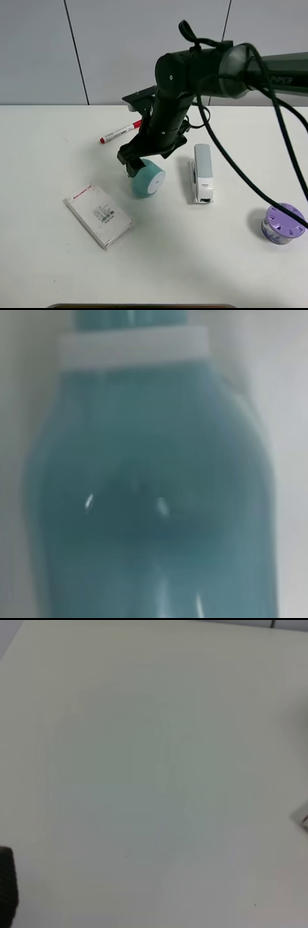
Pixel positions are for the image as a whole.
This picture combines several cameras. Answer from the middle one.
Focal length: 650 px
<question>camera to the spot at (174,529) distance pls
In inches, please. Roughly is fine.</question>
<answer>Maybe 8 in.</answer>
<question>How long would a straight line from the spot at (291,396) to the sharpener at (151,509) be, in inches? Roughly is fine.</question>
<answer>Roughly 2 in.</answer>
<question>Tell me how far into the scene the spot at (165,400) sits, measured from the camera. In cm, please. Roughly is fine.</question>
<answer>That's 20 cm.</answer>
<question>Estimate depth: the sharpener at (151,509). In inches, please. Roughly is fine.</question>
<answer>Around 8 in.</answer>
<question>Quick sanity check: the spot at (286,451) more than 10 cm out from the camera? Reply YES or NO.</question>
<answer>YES</answer>
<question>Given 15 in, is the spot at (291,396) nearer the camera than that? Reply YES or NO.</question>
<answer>YES</answer>
